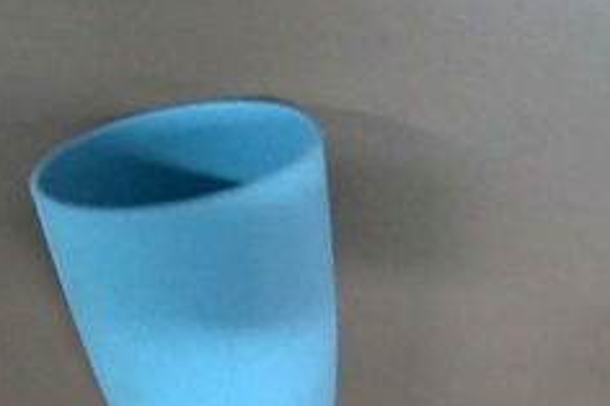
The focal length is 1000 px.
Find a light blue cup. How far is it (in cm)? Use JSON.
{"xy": [184, 218], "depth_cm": 23.2}
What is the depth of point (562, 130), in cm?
29.6
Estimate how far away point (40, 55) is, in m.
0.294
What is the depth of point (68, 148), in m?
0.283
